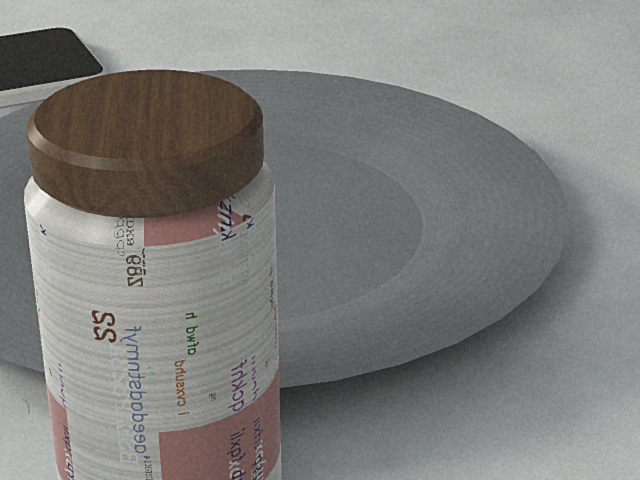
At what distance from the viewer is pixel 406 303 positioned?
469mm

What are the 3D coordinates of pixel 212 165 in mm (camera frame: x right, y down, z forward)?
(-24, -17, 321)

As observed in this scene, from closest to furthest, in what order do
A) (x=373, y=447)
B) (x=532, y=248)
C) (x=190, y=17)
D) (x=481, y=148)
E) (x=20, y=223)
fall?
(x=373, y=447) < (x=532, y=248) < (x=20, y=223) < (x=481, y=148) < (x=190, y=17)

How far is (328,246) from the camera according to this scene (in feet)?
1.691

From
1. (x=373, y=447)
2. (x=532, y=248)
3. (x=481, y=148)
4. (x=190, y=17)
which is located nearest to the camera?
(x=373, y=447)

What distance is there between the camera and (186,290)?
329 mm

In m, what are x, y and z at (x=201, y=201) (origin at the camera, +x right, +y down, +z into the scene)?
(-0.027, -0.009, 0.323)

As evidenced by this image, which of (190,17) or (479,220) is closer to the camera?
(479,220)

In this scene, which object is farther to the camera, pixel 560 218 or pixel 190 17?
pixel 190 17

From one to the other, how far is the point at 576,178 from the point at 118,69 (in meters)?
0.232

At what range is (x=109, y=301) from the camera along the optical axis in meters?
0.330

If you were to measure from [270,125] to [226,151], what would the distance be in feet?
0.916

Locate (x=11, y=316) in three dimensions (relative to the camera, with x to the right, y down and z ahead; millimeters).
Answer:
(-101, 25, 460)

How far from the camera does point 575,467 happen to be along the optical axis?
1.342 ft

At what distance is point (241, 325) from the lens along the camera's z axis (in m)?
0.344

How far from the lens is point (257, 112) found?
0.339m

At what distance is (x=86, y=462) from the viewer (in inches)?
14.13

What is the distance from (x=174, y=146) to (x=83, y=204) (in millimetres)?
25

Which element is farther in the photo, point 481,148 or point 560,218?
point 481,148

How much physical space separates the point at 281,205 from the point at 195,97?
200 mm

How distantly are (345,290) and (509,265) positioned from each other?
5.7cm

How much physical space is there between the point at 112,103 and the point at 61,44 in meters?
0.352

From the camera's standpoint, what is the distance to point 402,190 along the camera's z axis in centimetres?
55.4
